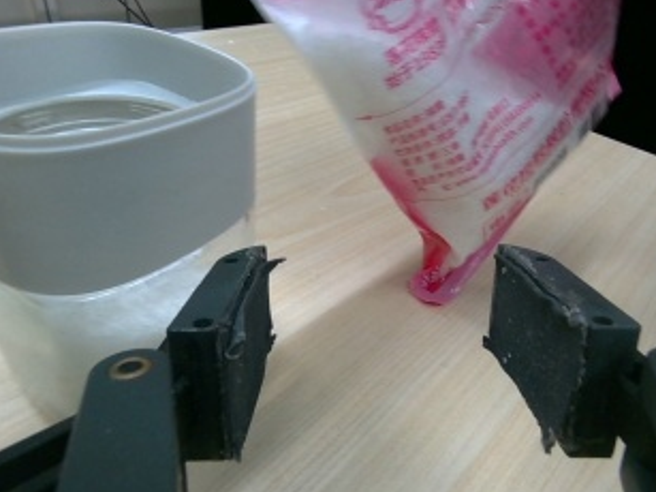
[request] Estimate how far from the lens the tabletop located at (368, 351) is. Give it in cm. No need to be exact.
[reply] Approx. 19 cm.
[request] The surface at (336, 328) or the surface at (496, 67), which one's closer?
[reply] The surface at (496, 67).
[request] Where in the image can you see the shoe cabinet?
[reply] I'd need a view that shows the shoe cabinet, and this one doesn't.
